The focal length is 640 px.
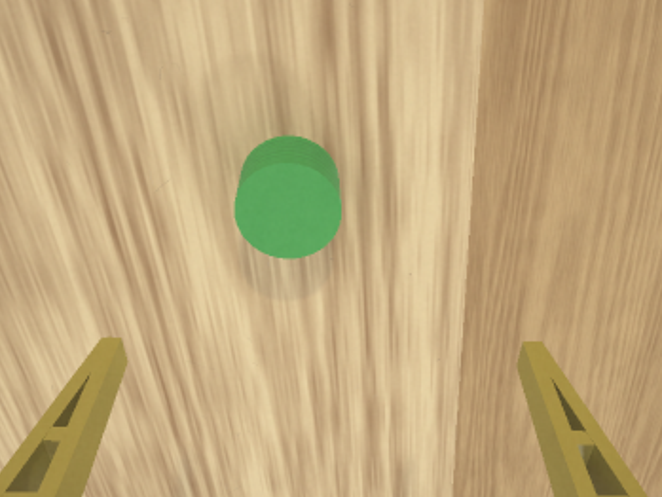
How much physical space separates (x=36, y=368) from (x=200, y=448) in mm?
81

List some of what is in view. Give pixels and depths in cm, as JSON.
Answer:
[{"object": "cap", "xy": [289, 198], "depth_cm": 20.7}]

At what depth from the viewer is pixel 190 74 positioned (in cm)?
20.9

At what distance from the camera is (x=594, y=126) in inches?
34.60

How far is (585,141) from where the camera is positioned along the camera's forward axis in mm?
890

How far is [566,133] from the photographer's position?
88.3cm

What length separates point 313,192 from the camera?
8.10 inches

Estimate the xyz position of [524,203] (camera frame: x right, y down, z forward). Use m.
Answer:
(0.282, -0.064, 0.937)

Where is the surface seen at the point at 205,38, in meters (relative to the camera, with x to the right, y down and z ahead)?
(-0.039, -0.064, 0.204)

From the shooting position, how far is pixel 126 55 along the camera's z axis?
20.6cm

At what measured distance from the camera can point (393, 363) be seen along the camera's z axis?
0.899ft

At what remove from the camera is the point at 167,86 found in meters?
0.211
